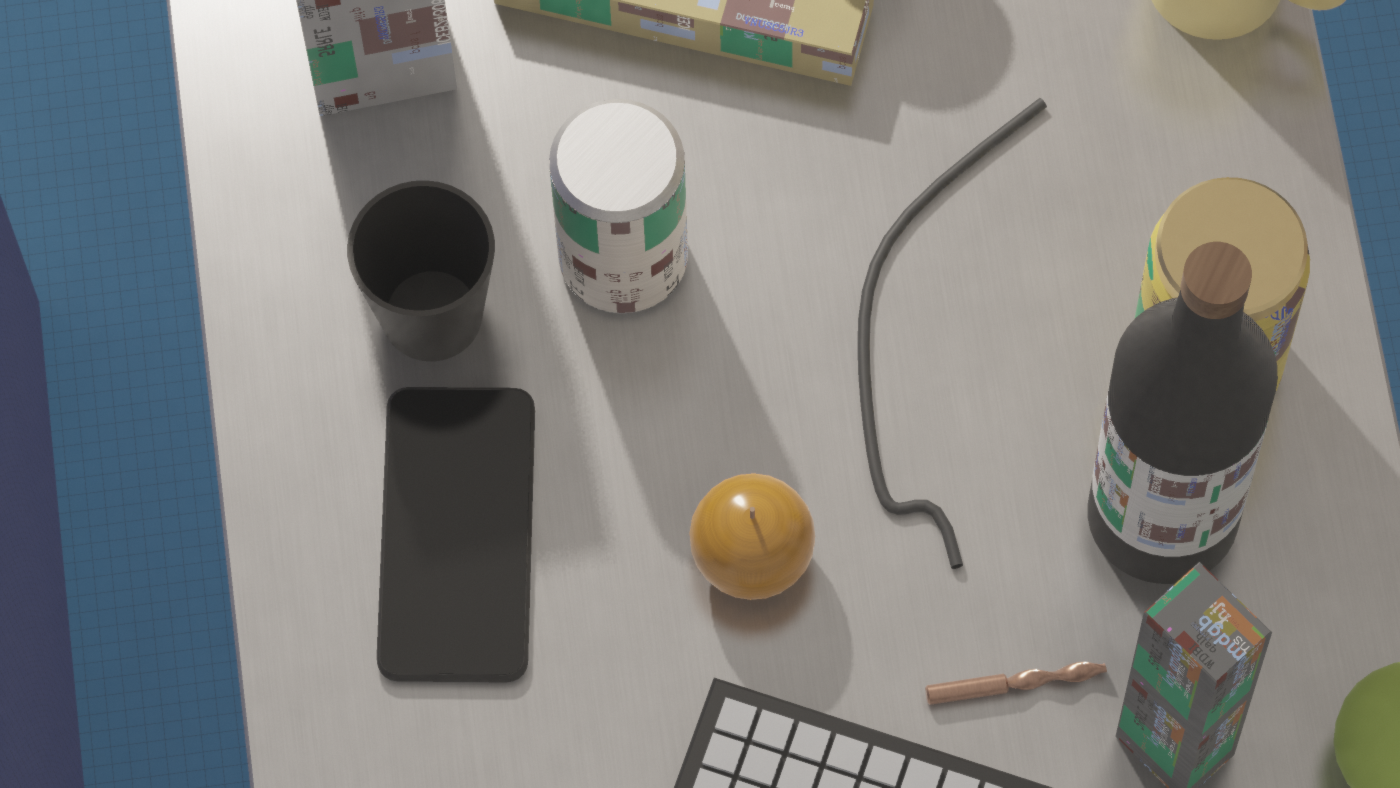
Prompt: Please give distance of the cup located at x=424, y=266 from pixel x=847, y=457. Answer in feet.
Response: 0.8

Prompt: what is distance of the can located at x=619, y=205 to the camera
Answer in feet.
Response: 7.5

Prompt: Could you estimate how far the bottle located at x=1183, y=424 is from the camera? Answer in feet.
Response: 7.1

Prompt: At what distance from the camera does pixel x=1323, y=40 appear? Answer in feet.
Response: 10.8

